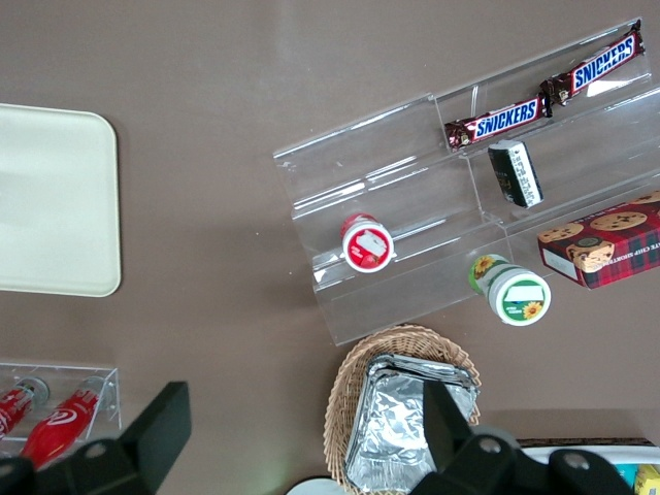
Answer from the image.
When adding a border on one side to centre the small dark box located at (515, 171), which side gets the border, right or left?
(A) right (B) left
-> (A) right
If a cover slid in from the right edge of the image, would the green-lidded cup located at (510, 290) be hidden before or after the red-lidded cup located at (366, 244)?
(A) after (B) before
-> (B) before
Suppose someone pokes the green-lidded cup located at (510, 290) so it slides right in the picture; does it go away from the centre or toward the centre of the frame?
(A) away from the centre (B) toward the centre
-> (A) away from the centre
